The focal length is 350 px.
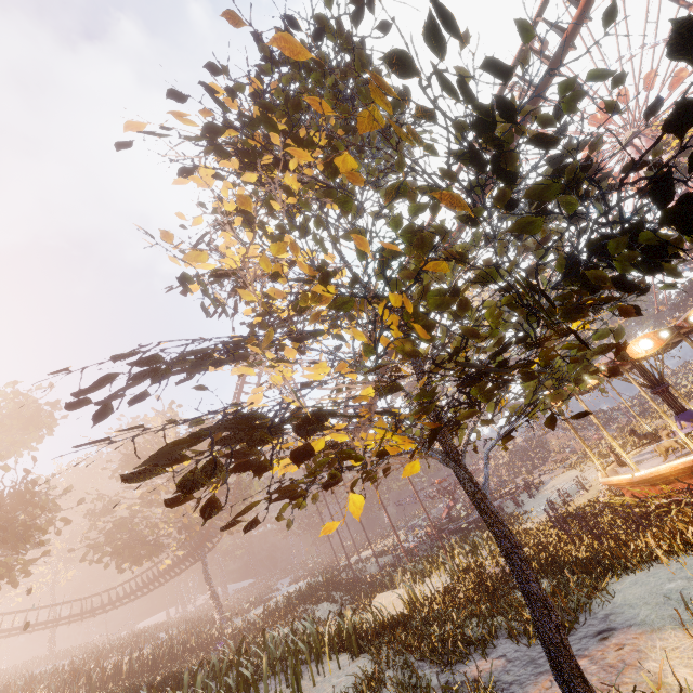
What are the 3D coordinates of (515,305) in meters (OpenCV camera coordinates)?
(1.18, -0.28, 2.41)

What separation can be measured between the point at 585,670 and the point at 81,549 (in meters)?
66.4

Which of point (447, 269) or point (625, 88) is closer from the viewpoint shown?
point (447, 269)

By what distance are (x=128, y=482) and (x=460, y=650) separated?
744 centimetres

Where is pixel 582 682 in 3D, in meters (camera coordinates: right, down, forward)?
(1.90, 2.72, 2.80)

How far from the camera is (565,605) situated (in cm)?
563

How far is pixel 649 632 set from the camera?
14.7 ft

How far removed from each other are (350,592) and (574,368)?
84.8ft

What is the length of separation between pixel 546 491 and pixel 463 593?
21.1 m

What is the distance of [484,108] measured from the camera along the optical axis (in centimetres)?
170

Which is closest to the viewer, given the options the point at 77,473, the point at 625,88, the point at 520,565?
the point at 520,565

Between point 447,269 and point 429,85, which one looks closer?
point 429,85

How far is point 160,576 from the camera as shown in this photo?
3478 cm

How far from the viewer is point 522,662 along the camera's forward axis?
5129 millimetres

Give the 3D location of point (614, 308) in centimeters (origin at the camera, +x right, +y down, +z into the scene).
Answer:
(198, -28, 257)

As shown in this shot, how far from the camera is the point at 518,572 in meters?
3.13

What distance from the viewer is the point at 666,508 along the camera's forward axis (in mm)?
11695

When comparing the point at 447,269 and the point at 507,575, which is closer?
the point at 447,269

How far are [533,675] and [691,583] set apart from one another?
106 inches

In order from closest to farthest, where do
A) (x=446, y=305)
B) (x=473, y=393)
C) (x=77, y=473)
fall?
(x=446, y=305)
(x=473, y=393)
(x=77, y=473)

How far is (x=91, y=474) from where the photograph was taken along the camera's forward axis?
182ft

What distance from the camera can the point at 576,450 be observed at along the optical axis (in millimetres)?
44688

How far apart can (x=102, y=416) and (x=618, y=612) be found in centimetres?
731
